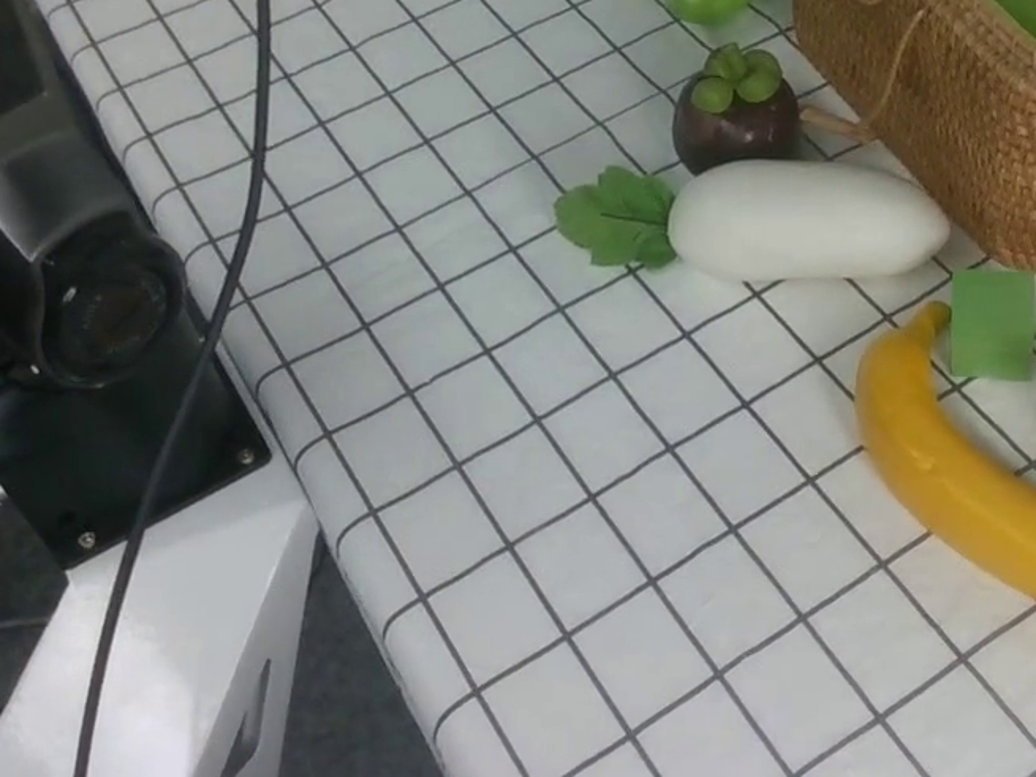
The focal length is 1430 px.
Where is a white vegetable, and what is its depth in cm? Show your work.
Position in the image: (774, 219)
Edge pixels: (669, 221), (948, 221)
Apparent size = 948 - 669 = 279 px
True size ≈ 12.8 cm
Distance = focal length * true size / apparent size = 1430 * 12.8 / 279 = 65.6 cm
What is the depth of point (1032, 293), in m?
0.619
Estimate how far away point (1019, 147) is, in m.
0.610
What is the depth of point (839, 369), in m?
0.638
